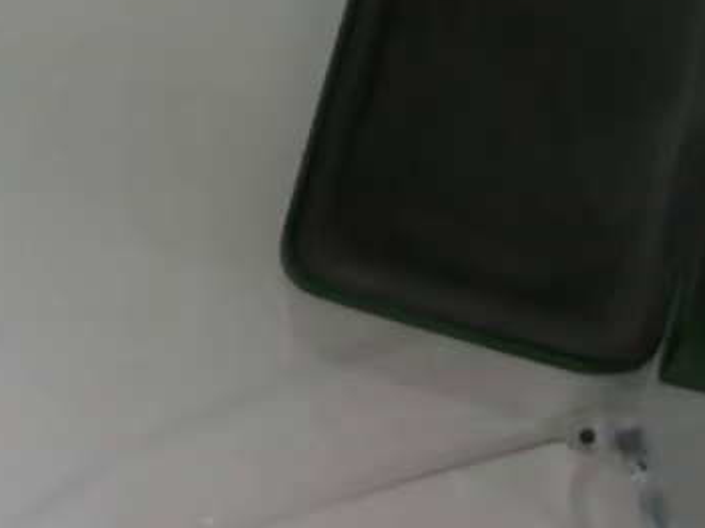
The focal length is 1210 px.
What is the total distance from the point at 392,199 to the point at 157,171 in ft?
0.14

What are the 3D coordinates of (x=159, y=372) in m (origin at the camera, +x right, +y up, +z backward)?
(-0.035, -0.020, -0.219)

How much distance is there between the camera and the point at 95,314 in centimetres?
21.9

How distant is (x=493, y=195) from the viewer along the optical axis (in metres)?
0.22

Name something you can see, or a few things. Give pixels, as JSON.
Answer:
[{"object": "case", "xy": [555, 71]}]

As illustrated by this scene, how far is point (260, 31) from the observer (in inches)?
9.00

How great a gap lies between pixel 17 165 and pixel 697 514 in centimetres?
14.1

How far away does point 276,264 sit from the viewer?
22.4cm

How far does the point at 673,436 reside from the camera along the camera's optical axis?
22.9 centimetres

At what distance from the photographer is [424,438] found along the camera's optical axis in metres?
0.22

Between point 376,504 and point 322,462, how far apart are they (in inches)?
0.50

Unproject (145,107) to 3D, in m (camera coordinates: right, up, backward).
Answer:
(-0.038, 0.029, -0.224)

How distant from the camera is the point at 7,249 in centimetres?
21.9

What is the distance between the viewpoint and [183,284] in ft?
0.73

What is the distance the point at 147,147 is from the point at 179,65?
16 millimetres
